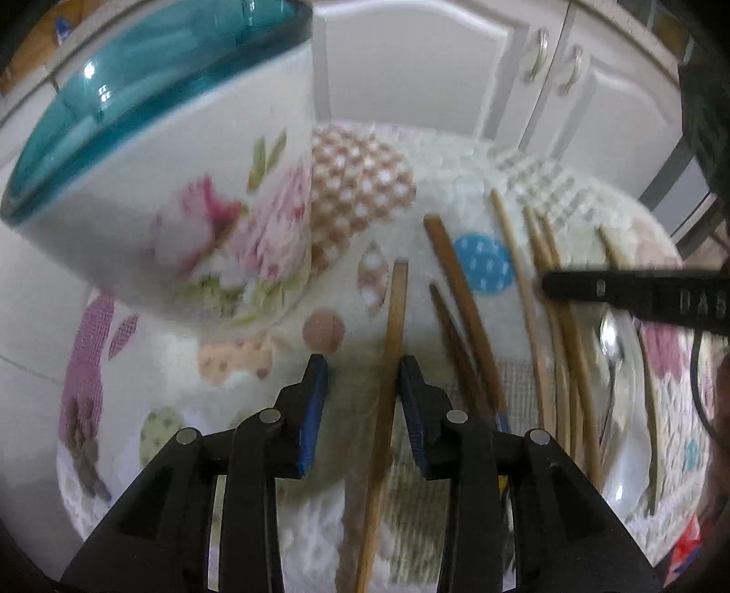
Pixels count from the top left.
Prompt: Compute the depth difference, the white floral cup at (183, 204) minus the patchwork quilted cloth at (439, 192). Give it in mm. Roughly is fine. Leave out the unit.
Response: -124

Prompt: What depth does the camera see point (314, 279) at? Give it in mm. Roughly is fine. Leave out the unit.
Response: 144

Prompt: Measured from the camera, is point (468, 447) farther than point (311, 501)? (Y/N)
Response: N

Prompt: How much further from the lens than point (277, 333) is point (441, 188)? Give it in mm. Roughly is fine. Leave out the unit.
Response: 45

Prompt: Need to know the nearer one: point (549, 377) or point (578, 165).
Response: point (549, 377)

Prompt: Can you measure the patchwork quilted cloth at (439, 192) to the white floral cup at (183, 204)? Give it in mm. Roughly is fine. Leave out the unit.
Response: 161

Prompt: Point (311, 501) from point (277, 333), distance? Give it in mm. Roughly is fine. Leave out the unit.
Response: 80

